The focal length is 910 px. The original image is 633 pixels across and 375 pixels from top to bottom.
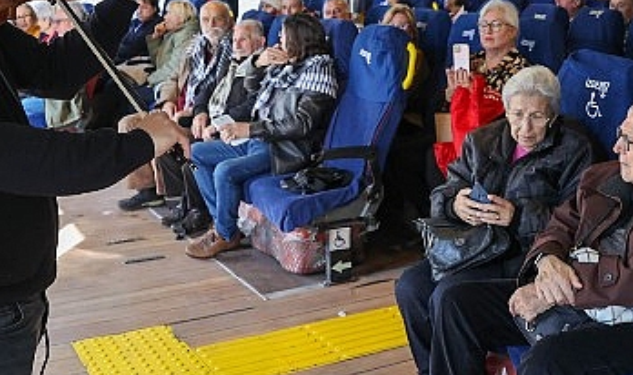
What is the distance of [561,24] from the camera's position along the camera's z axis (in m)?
5.62

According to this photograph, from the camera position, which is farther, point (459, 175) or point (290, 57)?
point (290, 57)

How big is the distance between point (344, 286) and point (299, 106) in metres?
0.88

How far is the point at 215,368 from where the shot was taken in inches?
136

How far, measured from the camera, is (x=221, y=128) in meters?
4.45

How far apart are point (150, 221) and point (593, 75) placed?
298cm

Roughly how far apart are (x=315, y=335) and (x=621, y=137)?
5.36ft

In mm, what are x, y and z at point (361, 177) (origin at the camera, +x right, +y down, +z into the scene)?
(211, -48, 4329)

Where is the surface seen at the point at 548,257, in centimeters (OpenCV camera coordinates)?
(65, 20, 256)

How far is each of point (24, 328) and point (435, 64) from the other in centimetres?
445

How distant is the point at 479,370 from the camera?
265 centimetres

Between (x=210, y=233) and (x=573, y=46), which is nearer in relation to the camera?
(x=210, y=233)

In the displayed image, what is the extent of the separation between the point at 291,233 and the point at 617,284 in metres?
2.16

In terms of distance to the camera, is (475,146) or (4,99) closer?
(4,99)

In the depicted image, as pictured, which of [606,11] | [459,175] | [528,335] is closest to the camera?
[528,335]

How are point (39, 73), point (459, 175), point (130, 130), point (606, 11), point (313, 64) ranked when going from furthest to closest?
point (606, 11) → point (313, 64) → point (459, 175) → point (39, 73) → point (130, 130)

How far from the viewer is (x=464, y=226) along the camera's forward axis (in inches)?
117

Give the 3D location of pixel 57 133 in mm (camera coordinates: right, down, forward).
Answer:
(-408, -84, 1413)

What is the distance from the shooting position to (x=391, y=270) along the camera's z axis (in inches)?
177

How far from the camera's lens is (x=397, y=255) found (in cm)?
470

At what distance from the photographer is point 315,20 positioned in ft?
14.7

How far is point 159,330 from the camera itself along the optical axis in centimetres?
380

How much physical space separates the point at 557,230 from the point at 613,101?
647 mm
